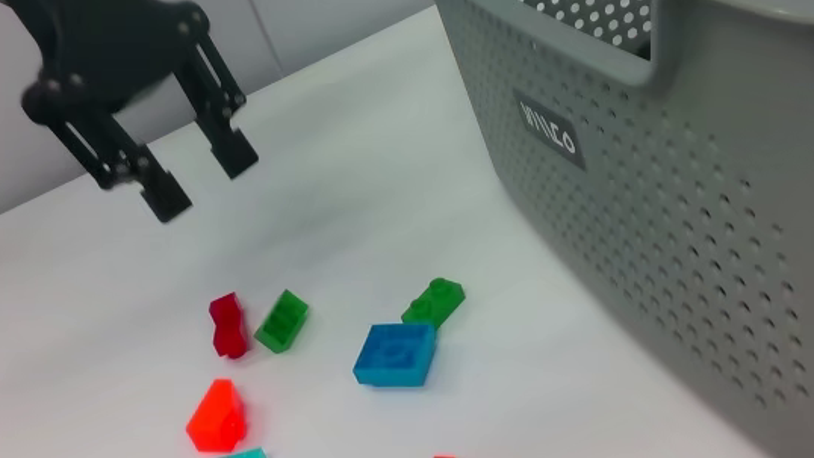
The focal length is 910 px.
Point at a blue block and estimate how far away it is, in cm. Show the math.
Location: (398, 351)
Edge pixels: (359, 355), (431, 355)
Size in the image = 431 - 359 = 72 px
Actual size ≈ 3.5 cm
Depth = focal length * actual size / size in the image = 910 * 3.5 / 72 = 44.2 cm
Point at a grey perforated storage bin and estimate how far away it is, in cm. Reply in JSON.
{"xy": [671, 171], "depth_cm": 28.1}
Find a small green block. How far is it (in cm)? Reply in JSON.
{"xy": [277, 333], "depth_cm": 47.6}
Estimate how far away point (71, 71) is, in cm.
37.5
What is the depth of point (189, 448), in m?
0.441
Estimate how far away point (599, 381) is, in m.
0.385
